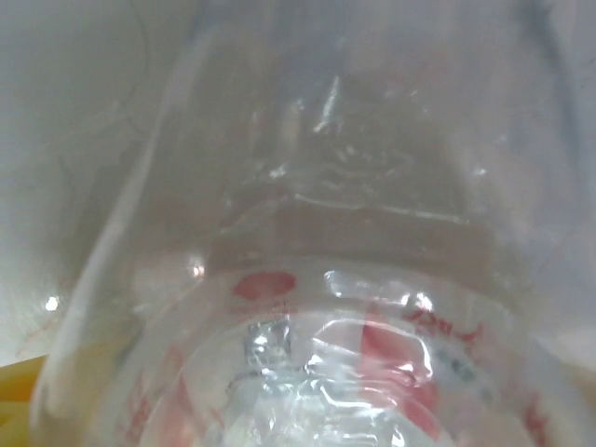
camera-to-point at <450, 134> distance: 7cm
the point at <243, 293>/the point at <353, 132> closer to camera: the point at <353, 132>
depth to the point at <564, 261>: 8cm
depth at the point at <358, 124>: 8cm
distance the point at <564, 261> to the point at <156, 133>: 9cm
